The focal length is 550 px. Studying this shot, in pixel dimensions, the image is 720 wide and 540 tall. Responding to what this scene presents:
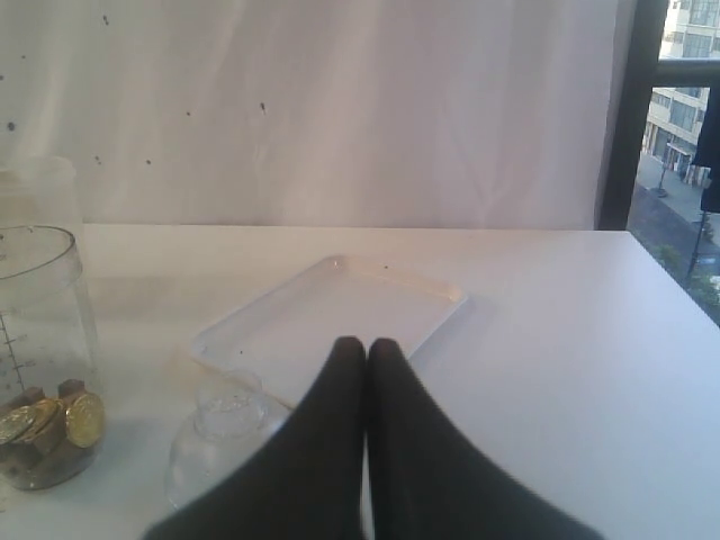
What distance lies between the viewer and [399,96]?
2.238ft

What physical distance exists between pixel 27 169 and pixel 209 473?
42.6cm

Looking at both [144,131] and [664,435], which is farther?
[144,131]

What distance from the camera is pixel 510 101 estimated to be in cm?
67.5

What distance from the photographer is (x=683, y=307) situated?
546 mm

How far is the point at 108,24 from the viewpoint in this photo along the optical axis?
0.680 meters

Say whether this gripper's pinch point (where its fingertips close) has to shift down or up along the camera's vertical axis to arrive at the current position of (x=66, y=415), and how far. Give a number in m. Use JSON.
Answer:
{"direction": "down", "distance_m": 0.072}

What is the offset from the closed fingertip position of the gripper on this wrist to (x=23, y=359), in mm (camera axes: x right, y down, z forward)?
(-195, 32, 202)

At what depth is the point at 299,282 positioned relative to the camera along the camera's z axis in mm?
602

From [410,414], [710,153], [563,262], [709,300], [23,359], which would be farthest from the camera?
[709,300]

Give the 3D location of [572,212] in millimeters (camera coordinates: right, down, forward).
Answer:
(279, -44, 728)

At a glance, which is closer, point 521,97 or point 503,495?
point 503,495

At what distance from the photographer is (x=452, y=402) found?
424mm

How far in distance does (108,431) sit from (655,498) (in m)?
0.366

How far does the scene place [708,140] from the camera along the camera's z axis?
1.133m

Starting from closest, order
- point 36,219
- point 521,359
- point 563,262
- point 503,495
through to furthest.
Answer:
1. point 503,495
2. point 521,359
3. point 36,219
4. point 563,262

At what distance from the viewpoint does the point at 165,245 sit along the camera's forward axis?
28.44 inches

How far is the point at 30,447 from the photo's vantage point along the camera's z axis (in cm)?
34.3

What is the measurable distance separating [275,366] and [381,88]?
0.376 metres

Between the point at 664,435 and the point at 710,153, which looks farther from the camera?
the point at 710,153

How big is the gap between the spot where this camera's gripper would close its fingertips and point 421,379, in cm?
34.2

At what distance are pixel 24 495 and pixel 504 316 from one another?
0.408m

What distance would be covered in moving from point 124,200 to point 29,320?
19.24 inches

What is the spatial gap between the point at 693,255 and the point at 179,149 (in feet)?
6.558

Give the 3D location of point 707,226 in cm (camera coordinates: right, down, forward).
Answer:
(135.4, -7.4, 217.5)

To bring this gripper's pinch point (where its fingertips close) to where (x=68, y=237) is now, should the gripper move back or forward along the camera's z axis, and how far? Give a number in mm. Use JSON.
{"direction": "forward", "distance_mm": 233}

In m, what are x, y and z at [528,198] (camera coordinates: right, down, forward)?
(0.221, -0.062, 0.725)
